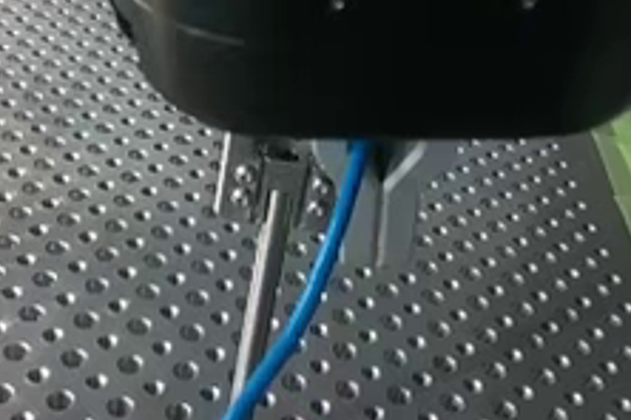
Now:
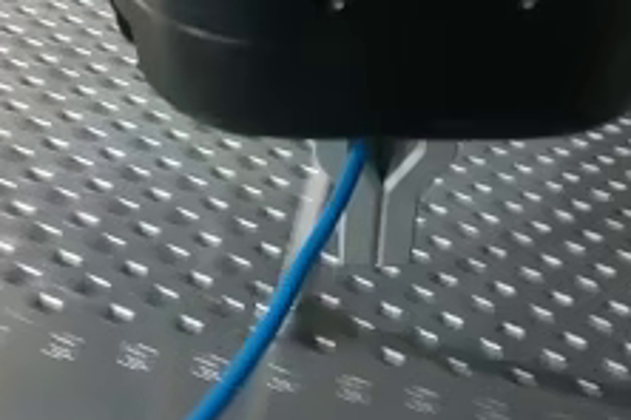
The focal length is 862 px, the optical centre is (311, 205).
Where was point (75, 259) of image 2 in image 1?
[34, 419]
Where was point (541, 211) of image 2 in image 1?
[470, 331]
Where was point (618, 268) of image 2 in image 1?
[537, 389]
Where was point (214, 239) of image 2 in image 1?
[163, 386]
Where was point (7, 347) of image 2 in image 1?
out of view
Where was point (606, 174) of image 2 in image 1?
[534, 284]
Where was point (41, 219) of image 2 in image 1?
[2, 378]
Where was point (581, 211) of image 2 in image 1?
[507, 328]
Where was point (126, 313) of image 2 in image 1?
out of view
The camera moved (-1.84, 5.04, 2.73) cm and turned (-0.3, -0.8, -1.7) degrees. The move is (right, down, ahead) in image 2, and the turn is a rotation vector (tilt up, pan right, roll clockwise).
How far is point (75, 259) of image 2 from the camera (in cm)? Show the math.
Same point in image 1: (34, 419)
Lens distortion: small
Corrected for the turn = (34, 419) rotated by (0.3, 0.8, 1.7) degrees = (41, 405)
Disparity in y = 405 - 259 = 146 px
Pixels from centre = 405 - 205 = 200 px
Depth = (focal length * move down - pixels from centre * move ahead) / disparity = (862 * 5.04 - 200 * 2.73) / 146 = (4344.48 - 546) / 146 = 3798.48 / 146 = 26.0 cm
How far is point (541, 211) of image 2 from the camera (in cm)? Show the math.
Same point in image 1: (470, 331)
Lens distortion: small
Corrected for the turn = (470, 331) rotated by (0.3, 0.8, 1.7) degrees = (479, 332)
Disparity in y = 332 - 211 = 121 px
Pixels from centre = 332 - 205 = 127 px
Depth = (focal length * move down - pixels from centre * move ahead) / disparity = (862 * 5.04 - 127 * 2.73) / 121 = (4344.48 - 346.71) / 121 = 3997.77 / 121 = 33.0 cm
